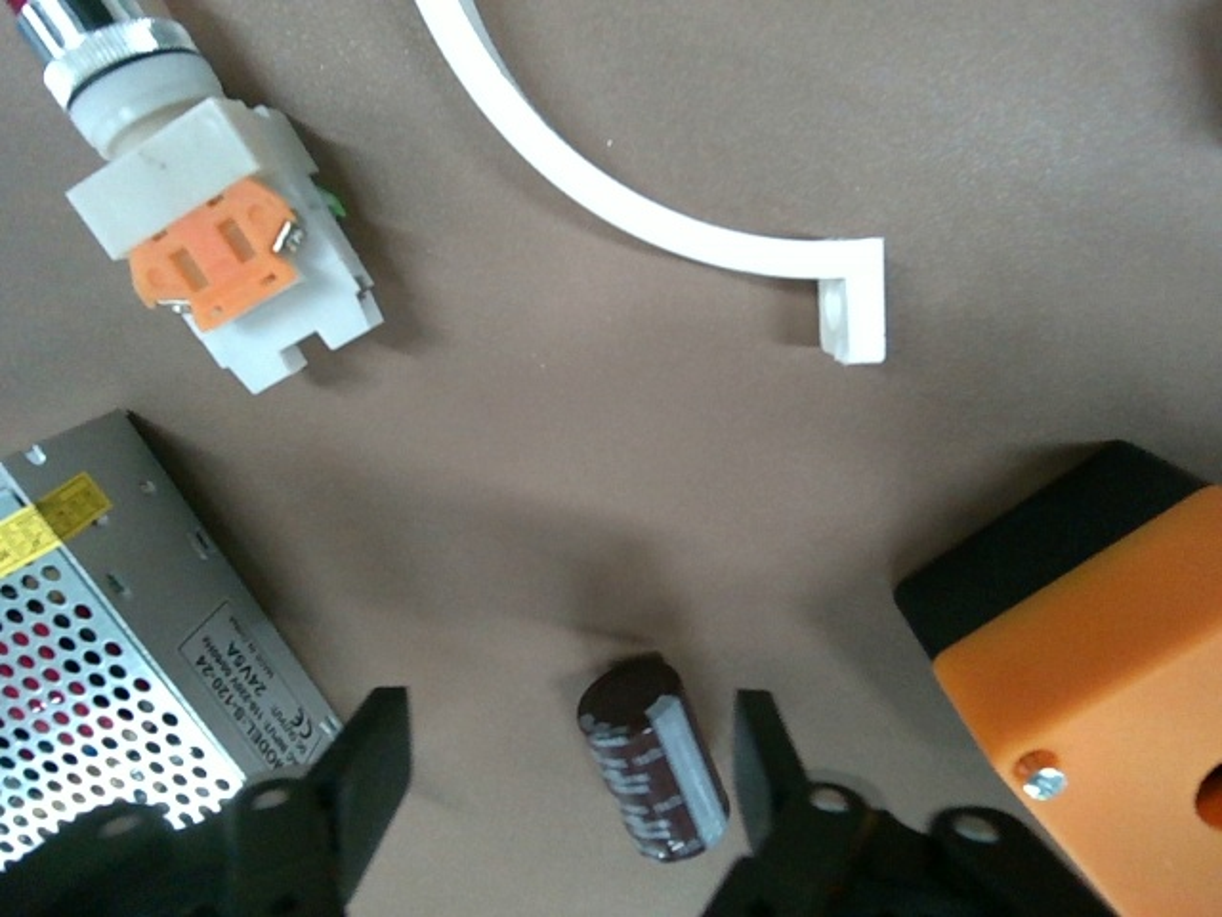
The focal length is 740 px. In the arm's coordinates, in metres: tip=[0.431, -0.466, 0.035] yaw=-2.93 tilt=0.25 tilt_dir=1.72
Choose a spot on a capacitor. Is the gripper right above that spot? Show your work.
Capacitor: pixel (655, 757)
Going straight down, the gripper lands at: (582, 638)
Gap right in the image ≈ 0.020 m
Gap up in the image ≈ -0.013 m
Image right, in the arm's axes = (cos(yaw), sin(yaw)) = (cos(-2.93), sin(-2.93)) = (-0.978, -0.210)
Image up, in the arm's axes = (-sin(yaw), cos(yaw)) = (0.210, -0.978)
Move = gap right × image right + gap up × image up = 0.020 × (-0.978, -0.210) + (-0.013) × (0.210, -0.978) = (-0.022, 0.009) m
Target = tip + move = (0.431, -0.466) + (-0.022, 0.009) = (0.409, -0.457) m
Length of the move = √((-0.022)² + 0.009²) = 0.024 m
Lined up (within 0.02 m)? 0.024 ≥ 0.02, so no
